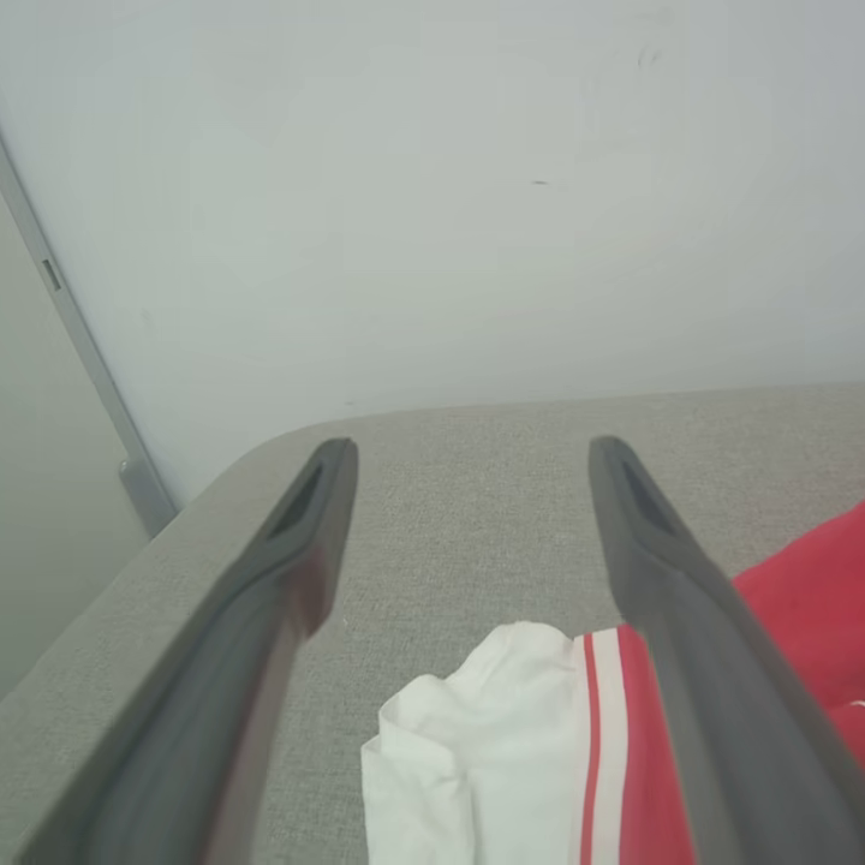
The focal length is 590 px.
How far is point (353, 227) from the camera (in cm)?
63.6
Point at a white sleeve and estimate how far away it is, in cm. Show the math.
Pixel: (473, 755)
Edges: (367, 743), (589, 743)
Size in the image = 589 - 367 = 222 px
Actual size ≈ 9.1 cm
Depth = focal length * actual size / size in the image = 590 * 9.1 / 222 = 24.2 cm
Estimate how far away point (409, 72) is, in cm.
55.4
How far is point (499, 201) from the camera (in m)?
0.595
